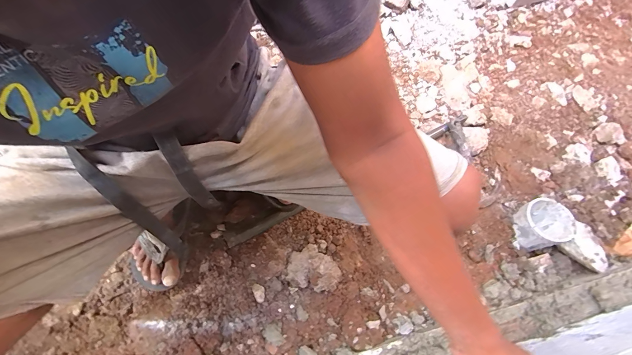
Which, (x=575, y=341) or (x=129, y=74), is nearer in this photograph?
(x=129, y=74)

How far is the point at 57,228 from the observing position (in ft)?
1.135

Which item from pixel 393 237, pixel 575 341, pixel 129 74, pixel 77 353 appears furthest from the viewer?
pixel 77 353

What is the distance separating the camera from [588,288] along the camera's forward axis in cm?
61.2

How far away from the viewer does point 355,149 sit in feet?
0.880

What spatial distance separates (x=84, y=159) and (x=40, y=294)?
0.160 metres

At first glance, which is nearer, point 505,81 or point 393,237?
point 393,237

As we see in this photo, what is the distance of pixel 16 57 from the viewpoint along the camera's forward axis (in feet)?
0.542

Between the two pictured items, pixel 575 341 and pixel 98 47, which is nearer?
pixel 98 47

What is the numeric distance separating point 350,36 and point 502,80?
0.933 meters

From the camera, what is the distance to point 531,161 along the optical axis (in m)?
0.816

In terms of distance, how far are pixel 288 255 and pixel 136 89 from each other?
0.508 meters

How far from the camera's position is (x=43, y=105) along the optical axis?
185 mm

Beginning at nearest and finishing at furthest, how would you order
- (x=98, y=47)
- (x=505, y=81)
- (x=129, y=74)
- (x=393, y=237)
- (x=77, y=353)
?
1. (x=98, y=47)
2. (x=129, y=74)
3. (x=393, y=237)
4. (x=77, y=353)
5. (x=505, y=81)

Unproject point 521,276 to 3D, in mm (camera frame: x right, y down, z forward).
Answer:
(505, 243, 706)

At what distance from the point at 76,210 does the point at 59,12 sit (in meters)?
0.298

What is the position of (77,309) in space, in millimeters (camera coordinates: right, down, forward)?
(-484, 268, 584)

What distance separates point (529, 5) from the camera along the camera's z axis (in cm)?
100.7

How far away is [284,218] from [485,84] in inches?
29.88

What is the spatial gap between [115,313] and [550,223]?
3.471 feet

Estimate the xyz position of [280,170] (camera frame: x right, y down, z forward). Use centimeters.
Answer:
(-5.0, -0.9, 40.7)

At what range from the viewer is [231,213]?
637 mm

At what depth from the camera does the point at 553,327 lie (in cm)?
54.8
